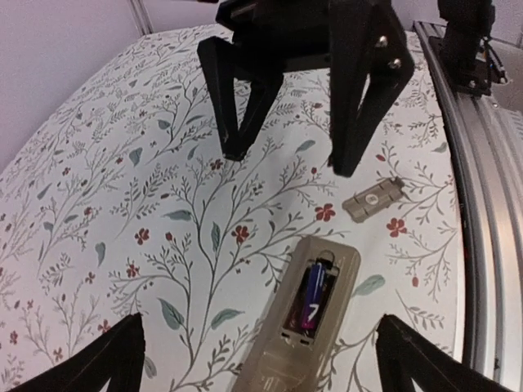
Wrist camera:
Estimate the distance from the fingertips to the floral cloth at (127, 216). -> 21.8 cm
The gripper must shift which way to line up with the slim purple cylindrical battery, left or right? -> Right
Would moving the gripper 10 cm in its pointing direction leave it still before the slim purple cylindrical battery? -> No
